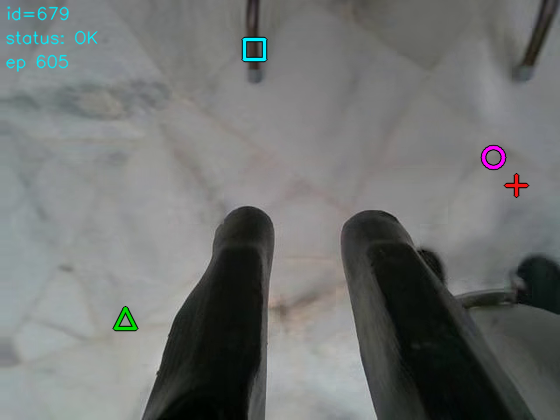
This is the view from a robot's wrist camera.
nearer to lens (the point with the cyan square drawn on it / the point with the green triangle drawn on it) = point with the cyan square drawn on it
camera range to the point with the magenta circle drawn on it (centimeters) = 60.3
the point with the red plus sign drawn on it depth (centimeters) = 59.7
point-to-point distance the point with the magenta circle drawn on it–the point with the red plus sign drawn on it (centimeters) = 5.8
